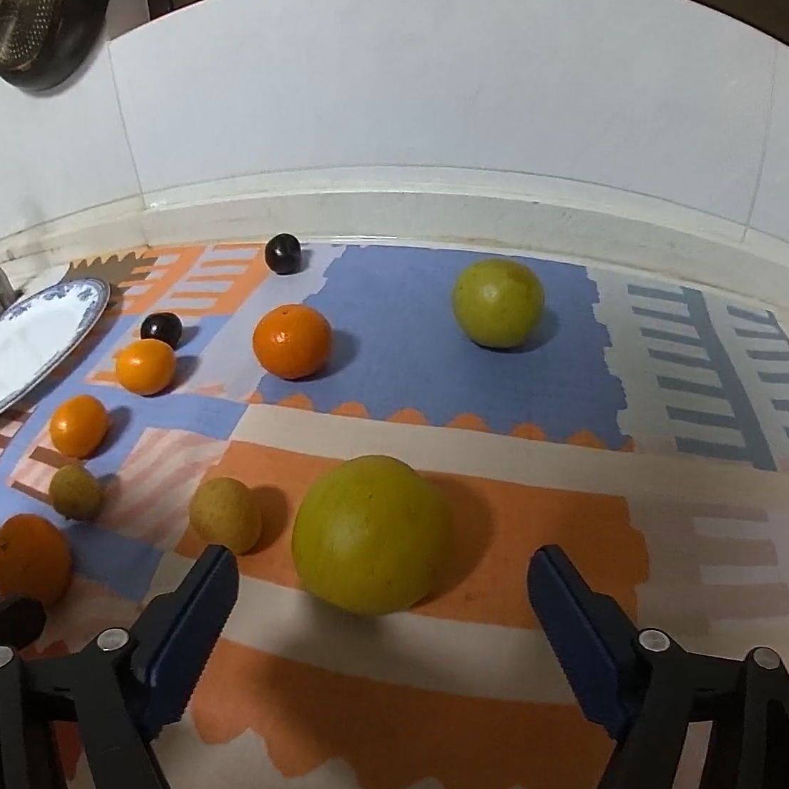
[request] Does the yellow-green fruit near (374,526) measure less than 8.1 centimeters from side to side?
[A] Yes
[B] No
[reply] [A] Yes
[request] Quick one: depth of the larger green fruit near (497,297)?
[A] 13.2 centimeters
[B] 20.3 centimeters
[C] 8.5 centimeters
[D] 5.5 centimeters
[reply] [B] 20.3 centimeters
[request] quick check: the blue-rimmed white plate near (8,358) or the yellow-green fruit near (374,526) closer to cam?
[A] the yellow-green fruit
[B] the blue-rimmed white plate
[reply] [A] the yellow-green fruit
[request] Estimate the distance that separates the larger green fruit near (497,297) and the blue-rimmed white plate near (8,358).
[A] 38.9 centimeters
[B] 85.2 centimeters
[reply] [A] 38.9 centimeters
